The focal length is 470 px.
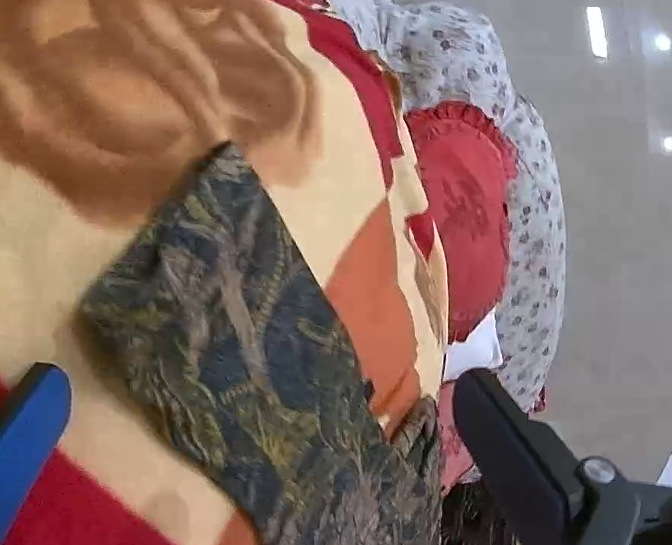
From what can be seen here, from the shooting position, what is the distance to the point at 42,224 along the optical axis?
4.60 inches

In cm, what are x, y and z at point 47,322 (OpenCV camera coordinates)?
(-8.1, 1.6, 11.5)

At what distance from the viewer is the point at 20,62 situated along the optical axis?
0.11 meters

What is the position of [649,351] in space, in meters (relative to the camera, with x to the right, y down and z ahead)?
(1.238, 0.326, 1.510)

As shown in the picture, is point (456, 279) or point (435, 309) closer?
point (435, 309)

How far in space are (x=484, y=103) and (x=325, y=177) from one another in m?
0.77

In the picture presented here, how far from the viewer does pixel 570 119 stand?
117.1 centimetres

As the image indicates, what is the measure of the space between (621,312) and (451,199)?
1070mm

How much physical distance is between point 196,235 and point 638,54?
1400mm

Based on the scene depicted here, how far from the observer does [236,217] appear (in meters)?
0.19

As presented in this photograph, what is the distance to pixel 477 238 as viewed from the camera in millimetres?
857

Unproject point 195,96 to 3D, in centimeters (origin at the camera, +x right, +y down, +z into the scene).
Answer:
(-6.1, -7.8, 19.0)

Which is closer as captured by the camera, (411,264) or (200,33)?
(200,33)

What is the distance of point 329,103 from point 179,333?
19.9 centimetres

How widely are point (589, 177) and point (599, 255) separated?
10.83 inches

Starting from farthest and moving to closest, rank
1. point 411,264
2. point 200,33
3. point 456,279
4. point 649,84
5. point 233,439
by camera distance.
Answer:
point 649,84
point 456,279
point 411,264
point 200,33
point 233,439

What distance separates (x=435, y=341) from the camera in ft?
1.57

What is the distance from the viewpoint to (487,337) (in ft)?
3.56

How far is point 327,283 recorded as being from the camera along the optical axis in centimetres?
26.5

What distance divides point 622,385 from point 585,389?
171 mm

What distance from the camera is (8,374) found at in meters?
0.10

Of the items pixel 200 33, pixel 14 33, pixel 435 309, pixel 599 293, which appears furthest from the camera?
pixel 599 293
